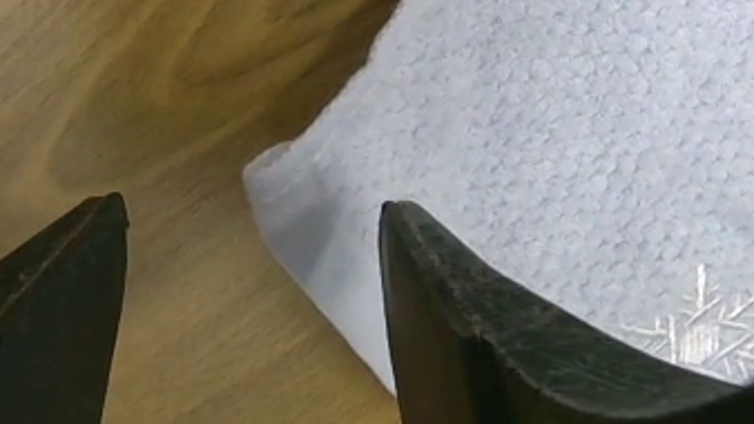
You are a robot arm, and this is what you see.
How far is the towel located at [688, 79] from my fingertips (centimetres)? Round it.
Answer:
10 cm.
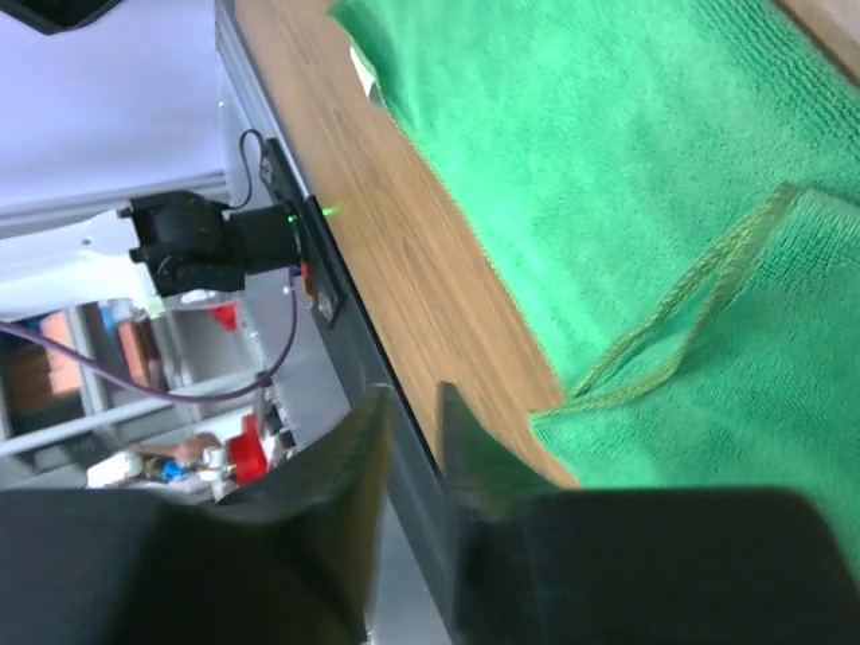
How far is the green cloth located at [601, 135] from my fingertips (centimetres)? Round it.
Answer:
11 cm.
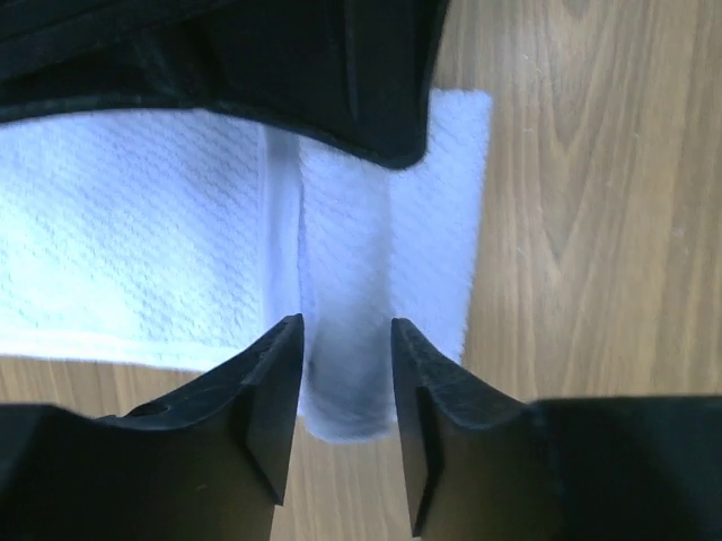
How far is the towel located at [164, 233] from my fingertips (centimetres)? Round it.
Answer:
9 cm.
